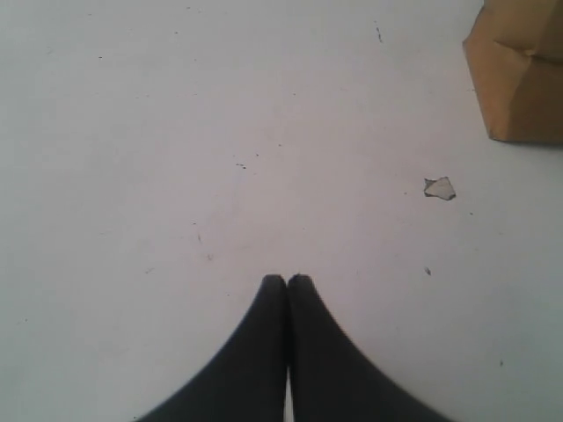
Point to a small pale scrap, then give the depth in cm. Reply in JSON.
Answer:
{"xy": [440, 186], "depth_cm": 31.8}

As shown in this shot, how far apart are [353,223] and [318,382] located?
23.0cm

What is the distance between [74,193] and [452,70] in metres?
0.35

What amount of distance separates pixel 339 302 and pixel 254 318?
0.17 metres

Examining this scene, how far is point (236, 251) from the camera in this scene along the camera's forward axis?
0.916ft

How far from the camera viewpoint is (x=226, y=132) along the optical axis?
35.7cm

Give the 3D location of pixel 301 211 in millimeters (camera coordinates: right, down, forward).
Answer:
(15, 14, 302)

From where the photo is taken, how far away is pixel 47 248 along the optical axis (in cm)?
28.1

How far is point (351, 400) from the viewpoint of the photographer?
64mm

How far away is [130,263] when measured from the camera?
27.3cm

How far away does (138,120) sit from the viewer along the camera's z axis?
0.37m

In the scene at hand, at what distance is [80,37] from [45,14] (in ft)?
0.24

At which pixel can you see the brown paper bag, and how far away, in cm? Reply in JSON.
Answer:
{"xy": [523, 83], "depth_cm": 30.4}

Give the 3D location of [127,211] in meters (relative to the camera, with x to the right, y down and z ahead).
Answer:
(-0.105, 0.014, 0.301)

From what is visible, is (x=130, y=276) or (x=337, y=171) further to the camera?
(x=337, y=171)

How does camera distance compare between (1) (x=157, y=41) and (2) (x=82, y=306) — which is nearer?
(2) (x=82, y=306)

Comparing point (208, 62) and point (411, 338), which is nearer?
point (411, 338)

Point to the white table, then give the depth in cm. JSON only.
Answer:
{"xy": [177, 132], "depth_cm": 35.7}

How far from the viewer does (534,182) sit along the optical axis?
12.63 inches

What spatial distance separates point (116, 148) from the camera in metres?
0.34
